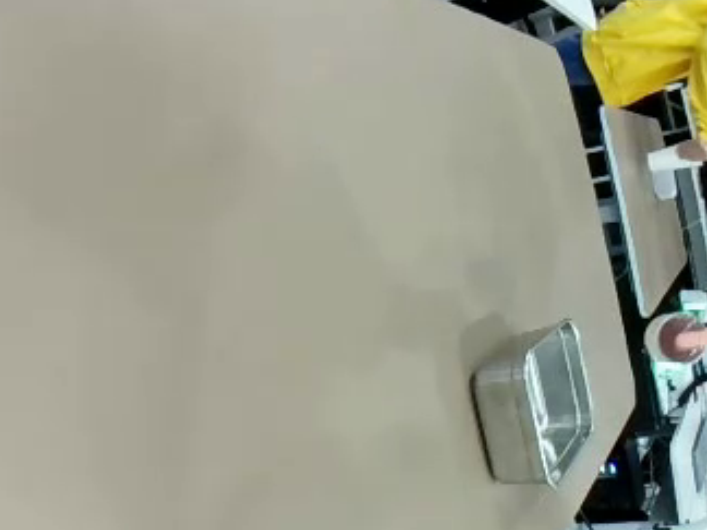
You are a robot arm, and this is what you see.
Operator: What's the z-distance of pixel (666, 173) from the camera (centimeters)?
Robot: 246.3 cm
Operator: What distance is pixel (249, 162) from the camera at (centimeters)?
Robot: 46.2 cm
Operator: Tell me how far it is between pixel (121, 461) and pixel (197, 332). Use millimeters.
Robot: 83 mm
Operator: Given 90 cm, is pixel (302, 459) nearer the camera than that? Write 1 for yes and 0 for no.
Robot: 1
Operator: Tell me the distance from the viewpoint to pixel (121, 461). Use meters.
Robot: 0.335 m
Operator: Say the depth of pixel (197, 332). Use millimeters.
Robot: 395 mm
